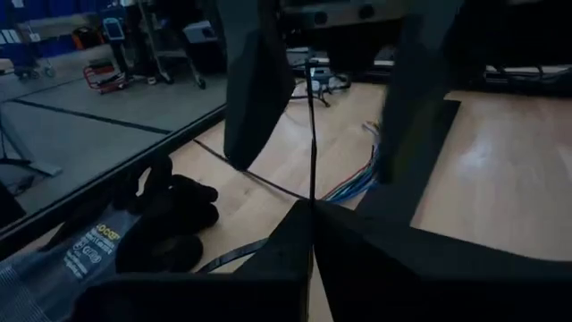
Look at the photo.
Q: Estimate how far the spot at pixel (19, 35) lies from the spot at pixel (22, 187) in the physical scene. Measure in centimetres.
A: 295.3 centimetres
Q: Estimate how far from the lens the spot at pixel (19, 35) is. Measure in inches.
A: 141.6 inches
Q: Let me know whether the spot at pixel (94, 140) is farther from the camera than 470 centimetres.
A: no
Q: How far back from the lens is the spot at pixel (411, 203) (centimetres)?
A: 28.8 centimetres
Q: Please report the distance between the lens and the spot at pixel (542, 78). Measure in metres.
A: 0.477 metres
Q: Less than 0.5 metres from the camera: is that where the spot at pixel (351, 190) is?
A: yes
